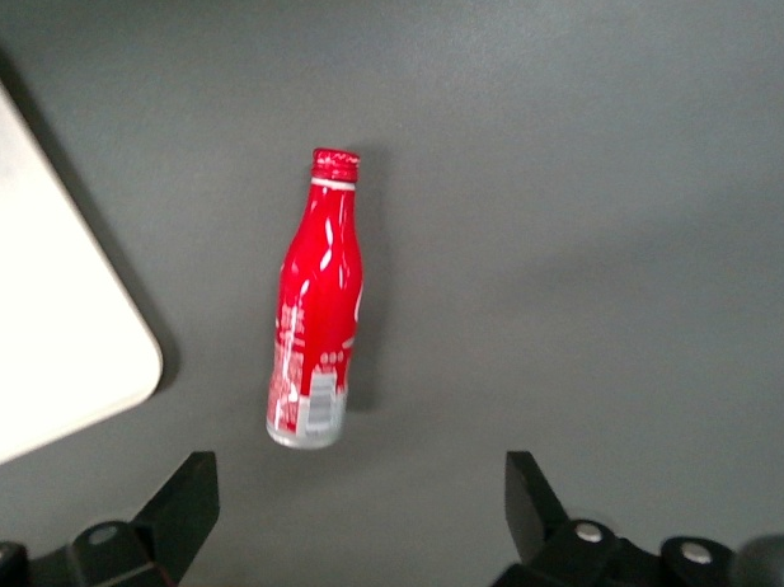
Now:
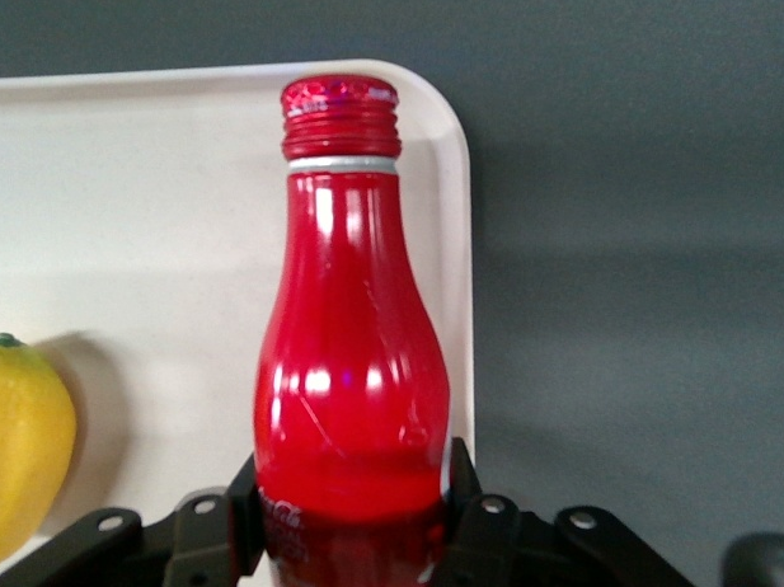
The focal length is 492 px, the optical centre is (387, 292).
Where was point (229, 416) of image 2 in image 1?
out of view
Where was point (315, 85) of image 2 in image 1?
moved
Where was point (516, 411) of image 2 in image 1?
[93, 186]
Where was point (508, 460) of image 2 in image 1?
[105, 216]
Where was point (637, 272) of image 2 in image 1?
[112, 80]
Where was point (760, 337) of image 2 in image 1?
[196, 88]
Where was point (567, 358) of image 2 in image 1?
[103, 146]
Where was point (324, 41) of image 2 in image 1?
out of view
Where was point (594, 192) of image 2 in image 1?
[64, 44]
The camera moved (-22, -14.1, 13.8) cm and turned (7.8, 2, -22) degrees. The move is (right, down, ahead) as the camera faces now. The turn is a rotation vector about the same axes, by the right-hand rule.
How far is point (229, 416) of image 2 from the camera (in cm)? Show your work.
Same point in image 1: out of view, so can't triangulate
Estimated depth ~ 18.4 cm
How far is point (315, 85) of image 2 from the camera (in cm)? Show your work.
Same point in image 1: it moved, so can't triangulate
Estimated depth ~ 10.2 cm
